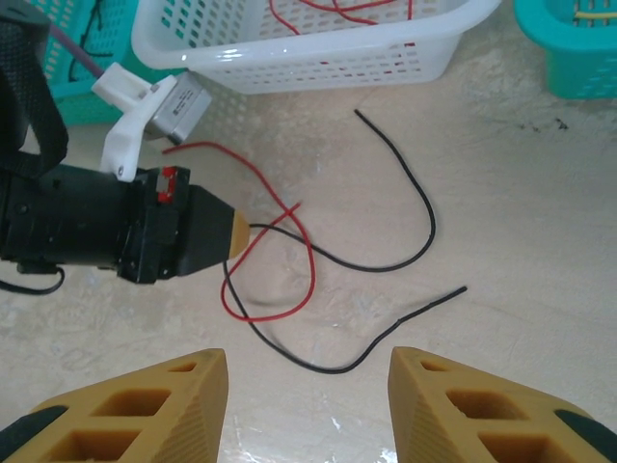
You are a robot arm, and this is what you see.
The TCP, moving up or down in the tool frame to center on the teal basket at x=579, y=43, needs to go 7.1 cm up.
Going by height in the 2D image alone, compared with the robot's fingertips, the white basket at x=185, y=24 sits higher.
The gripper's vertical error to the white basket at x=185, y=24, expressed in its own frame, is 8.4 cm up.
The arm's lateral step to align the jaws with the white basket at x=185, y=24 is 10.8 cm left.
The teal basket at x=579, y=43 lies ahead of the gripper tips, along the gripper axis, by 13.0 cm.
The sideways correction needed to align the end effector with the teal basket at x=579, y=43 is 12.6 cm right.
